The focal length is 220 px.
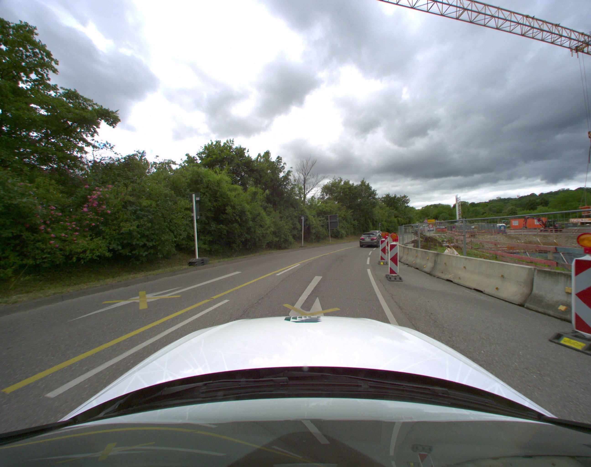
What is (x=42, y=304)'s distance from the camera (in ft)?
15.1

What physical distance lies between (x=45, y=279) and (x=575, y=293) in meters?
11.6

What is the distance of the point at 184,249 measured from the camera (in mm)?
11533

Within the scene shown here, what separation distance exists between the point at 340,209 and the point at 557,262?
34115 mm

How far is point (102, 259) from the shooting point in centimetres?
820

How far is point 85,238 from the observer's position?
6.80m

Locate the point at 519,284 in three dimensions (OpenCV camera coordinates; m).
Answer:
(4.85, 1.14, 4.89)

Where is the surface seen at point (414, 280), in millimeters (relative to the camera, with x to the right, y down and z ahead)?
(3756, 1557, 7214)

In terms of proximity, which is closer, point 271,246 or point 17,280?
point 17,280

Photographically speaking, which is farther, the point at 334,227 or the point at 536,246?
the point at 334,227

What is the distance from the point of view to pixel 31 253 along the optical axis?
5895mm

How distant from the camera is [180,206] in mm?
8575

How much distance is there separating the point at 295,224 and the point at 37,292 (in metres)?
17.6

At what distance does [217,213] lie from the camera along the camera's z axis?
12595 millimetres

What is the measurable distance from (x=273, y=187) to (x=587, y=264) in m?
21.6

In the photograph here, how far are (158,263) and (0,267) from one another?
4283mm

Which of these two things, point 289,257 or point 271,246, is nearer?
point 289,257

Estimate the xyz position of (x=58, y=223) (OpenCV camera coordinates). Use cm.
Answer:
(-747, -26, 685)

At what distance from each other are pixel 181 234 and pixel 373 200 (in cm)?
3621

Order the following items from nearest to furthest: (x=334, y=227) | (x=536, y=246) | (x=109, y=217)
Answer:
1. (x=109, y=217)
2. (x=536, y=246)
3. (x=334, y=227)

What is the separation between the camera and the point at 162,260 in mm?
9840

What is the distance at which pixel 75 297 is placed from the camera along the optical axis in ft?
16.9

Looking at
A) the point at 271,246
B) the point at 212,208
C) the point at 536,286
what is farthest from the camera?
the point at 271,246
